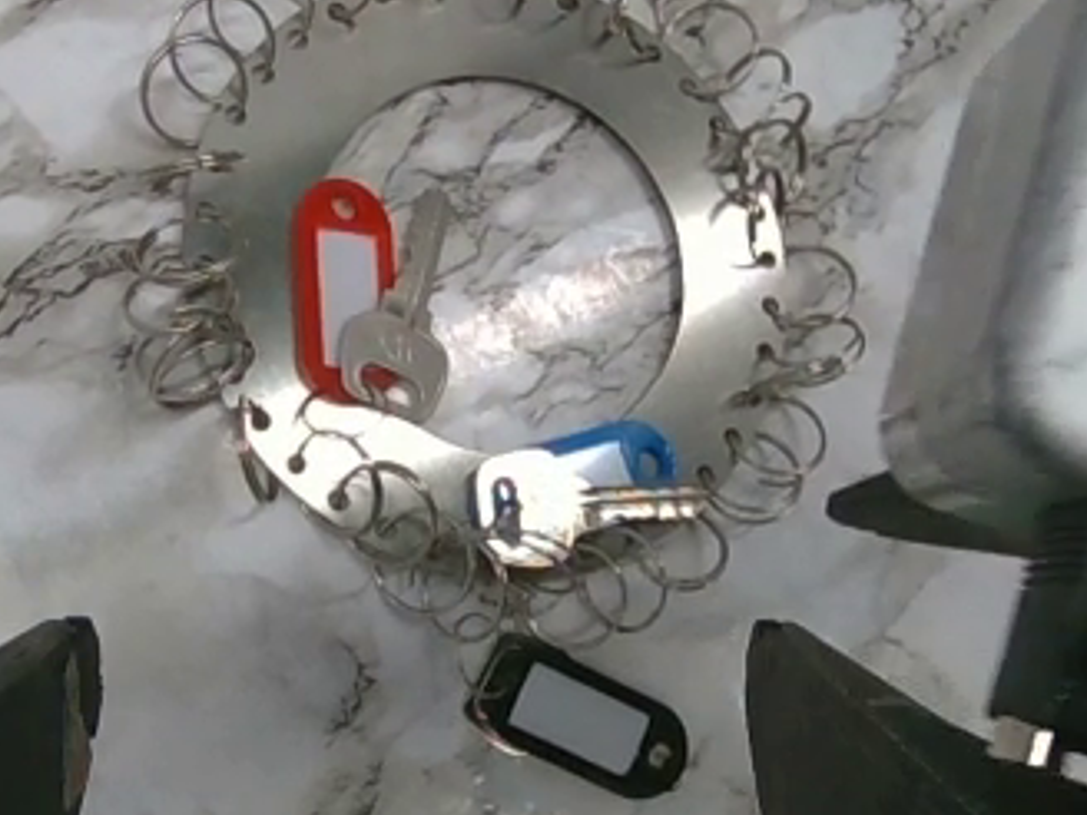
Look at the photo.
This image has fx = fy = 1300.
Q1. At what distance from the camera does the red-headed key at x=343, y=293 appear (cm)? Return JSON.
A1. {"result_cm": 27.6}

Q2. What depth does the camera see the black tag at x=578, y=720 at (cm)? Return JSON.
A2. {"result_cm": 28.0}

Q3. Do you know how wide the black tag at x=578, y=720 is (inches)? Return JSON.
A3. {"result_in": 0.9}

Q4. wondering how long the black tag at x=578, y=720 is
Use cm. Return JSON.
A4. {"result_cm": 5.0}

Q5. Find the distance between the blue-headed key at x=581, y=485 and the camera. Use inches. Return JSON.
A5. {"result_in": 11.3}

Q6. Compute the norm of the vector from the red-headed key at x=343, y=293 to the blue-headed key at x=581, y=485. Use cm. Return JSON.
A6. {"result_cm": 6.7}

